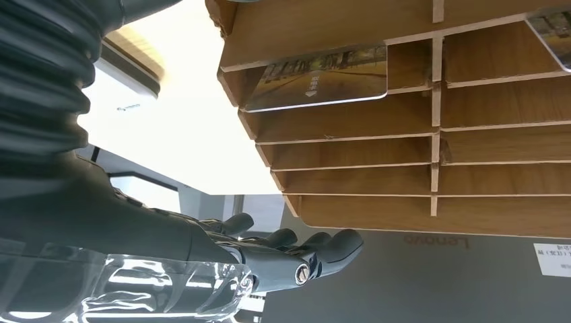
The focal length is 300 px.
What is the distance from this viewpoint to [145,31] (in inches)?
10.31

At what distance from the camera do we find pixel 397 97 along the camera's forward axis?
0.17m

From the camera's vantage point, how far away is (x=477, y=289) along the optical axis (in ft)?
0.94

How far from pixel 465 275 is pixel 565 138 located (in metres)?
0.19

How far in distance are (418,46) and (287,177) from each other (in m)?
0.13

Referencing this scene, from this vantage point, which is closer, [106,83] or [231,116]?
[106,83]

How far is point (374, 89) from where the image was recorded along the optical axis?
0.361ft

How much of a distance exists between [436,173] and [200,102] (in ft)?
0.91

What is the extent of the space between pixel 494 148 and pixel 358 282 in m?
0.21

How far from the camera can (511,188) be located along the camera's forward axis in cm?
17.9

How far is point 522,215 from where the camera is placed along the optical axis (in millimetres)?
195

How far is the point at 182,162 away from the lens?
0.59m

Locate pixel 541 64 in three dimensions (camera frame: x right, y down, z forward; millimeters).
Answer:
(106, -40, 123)

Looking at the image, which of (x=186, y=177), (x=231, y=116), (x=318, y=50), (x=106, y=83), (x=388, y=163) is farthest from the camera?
(x=186, y=177)

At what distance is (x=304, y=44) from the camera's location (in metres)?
0.15

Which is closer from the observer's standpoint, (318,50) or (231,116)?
(318,50)

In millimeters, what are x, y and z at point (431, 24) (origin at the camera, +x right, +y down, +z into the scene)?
(60, -57, 123)

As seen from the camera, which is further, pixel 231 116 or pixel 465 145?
pixel 231 116

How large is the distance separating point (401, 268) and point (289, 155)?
0.20 meters

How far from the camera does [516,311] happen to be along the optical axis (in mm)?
269

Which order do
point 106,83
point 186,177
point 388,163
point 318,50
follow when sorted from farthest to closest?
1. point 186,177
2. point 106,83
3. point 388,163
4. point 318,50

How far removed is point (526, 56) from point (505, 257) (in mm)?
243

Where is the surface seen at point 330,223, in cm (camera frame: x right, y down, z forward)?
(3.5, 5.0, 24.1)
